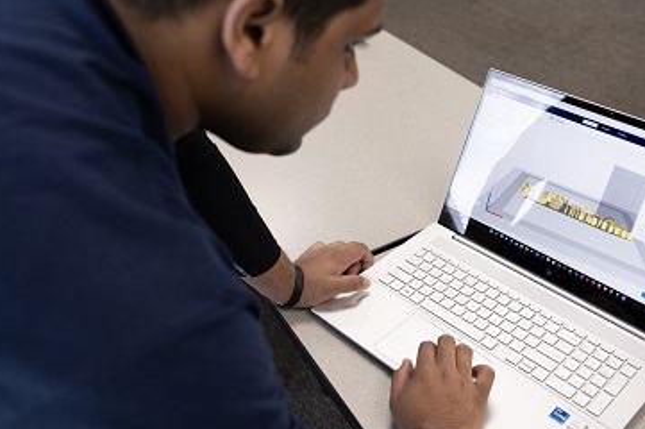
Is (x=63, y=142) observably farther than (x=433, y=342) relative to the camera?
No

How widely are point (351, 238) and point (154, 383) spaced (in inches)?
23.4

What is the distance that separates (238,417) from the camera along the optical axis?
48 centimetres

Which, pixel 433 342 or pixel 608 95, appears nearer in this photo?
pixel 433 342

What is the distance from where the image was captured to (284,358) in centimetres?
173

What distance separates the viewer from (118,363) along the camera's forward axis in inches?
17.6

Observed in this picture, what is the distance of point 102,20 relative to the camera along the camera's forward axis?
525 mm

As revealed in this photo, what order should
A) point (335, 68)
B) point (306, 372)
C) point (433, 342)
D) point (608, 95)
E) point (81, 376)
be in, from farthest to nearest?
point (608, 95), point (306, 372), point (433, 342), point (335, 68), point (81, 376)

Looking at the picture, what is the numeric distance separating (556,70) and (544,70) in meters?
0.05

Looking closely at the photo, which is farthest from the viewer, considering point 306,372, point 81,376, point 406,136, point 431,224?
point 306,372

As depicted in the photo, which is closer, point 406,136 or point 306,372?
point 406,136

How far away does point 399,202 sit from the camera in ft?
3.56

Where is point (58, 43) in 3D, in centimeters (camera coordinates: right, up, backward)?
(-19, 12, -49)

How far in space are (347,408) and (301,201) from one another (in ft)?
1.34

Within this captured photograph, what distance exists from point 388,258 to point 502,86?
0.28 metres

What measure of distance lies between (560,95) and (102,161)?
0.60 meters

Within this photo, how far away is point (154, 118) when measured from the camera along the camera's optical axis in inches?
21.4

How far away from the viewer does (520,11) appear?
10.9 ft

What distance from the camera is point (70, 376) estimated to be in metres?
0.45

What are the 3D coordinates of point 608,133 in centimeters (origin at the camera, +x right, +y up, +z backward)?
(35, 10, -81)

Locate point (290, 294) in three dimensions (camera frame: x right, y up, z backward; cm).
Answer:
(-4, -10, -88)

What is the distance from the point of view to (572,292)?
854 mm

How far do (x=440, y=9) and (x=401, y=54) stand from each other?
6.62 ft
